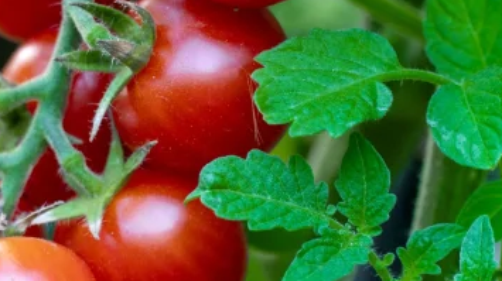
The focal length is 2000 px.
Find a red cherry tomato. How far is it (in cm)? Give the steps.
Pixel: (198, 84)
Edges: (177, 172), (215, 3)
Span in pixels = √((215 − 177)² + (172 − 3)²) = 173 px
Real span ≈ 2.6 cm
Depth = focal length × real span / span in pixels = 2000 × 2.6 / 173 = 30.1 cm
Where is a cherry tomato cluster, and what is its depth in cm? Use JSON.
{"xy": [166, 106], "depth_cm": 30.0}
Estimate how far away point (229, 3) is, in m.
0.304
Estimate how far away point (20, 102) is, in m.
0.301
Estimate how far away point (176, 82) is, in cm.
29.8
